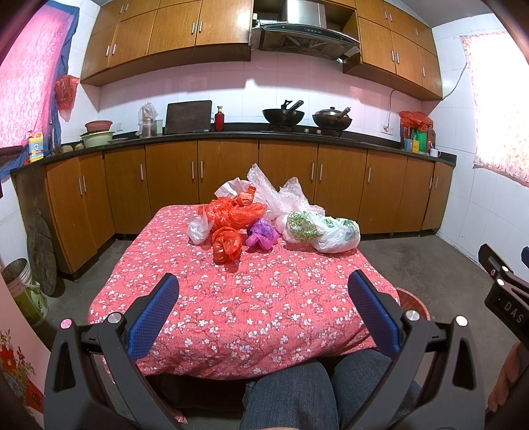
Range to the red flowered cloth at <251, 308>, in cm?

28.3cm

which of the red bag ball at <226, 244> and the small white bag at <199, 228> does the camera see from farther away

the small white bag

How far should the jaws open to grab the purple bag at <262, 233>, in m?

0.062m

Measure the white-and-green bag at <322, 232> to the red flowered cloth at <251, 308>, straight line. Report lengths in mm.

222mm

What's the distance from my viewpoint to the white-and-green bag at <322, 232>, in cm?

41.8cm

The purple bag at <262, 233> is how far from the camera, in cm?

42.3cm

